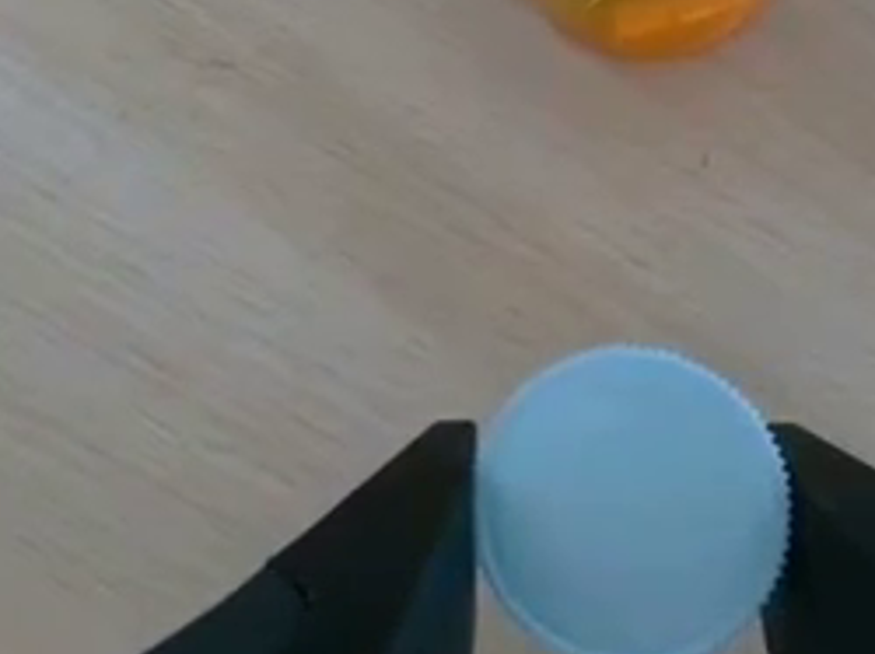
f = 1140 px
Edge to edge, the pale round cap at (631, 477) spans 0.026 m.
